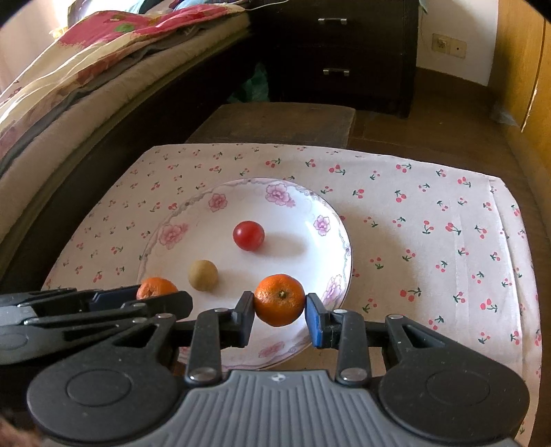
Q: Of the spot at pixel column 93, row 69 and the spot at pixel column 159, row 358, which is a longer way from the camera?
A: spot at pixel column 93, row 69
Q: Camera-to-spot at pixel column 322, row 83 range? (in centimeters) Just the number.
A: 80.1
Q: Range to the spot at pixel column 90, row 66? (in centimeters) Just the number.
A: 28.1
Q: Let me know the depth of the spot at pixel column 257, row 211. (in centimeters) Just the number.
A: 25.8
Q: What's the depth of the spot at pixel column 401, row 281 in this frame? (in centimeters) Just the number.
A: 20.2
